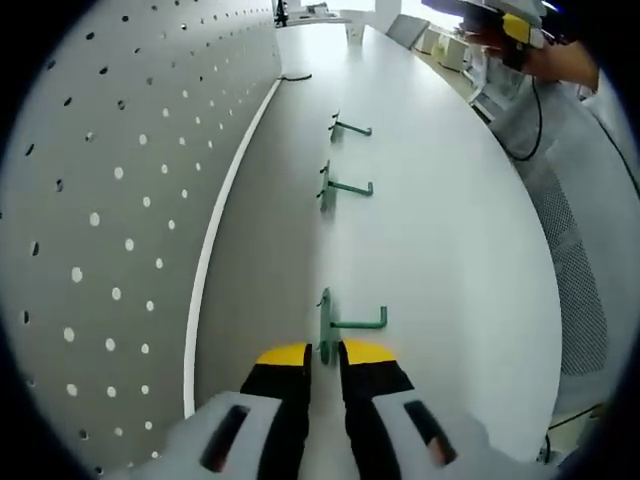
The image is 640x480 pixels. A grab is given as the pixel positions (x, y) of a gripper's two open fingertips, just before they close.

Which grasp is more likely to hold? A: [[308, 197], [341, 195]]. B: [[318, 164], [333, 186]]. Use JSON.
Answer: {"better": "A", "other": "slips"}

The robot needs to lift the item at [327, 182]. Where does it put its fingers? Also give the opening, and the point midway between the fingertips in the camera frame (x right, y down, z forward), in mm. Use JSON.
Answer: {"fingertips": [[308, 175], [342, 175]], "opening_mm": 30, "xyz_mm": [2, -60, 177]}

